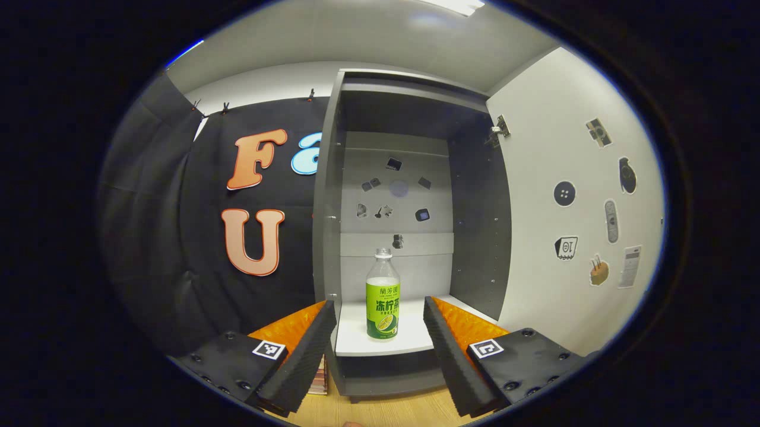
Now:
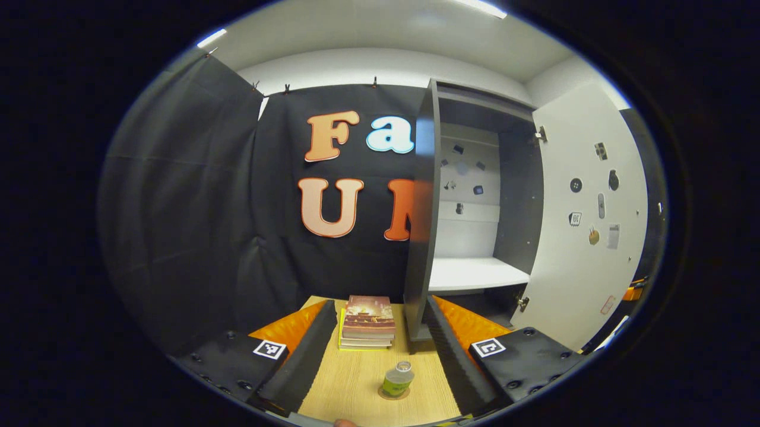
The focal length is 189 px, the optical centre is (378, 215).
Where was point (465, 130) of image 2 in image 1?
[403, 139]
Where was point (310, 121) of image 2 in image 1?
[237, 143]
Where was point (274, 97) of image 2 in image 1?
[213, 117]
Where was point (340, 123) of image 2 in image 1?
[266, 143]
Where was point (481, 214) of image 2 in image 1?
[428, 246]
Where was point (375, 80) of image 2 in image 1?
[312, 93]
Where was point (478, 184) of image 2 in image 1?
[423, 207]
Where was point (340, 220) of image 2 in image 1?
[263, 257]
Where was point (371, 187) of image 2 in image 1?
[293, 218]
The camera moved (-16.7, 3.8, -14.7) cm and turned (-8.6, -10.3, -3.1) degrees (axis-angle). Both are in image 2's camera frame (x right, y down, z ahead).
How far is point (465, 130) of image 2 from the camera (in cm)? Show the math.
In image 1: (403, 139)
Lens distortion: too large to triangulate
Depth by eye ≈ 67.3 cm
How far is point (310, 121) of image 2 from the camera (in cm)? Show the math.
In image 1: (237, 143)
Lens distortion: too large to triangulate
Depth by eye ≈ 87.5 cm
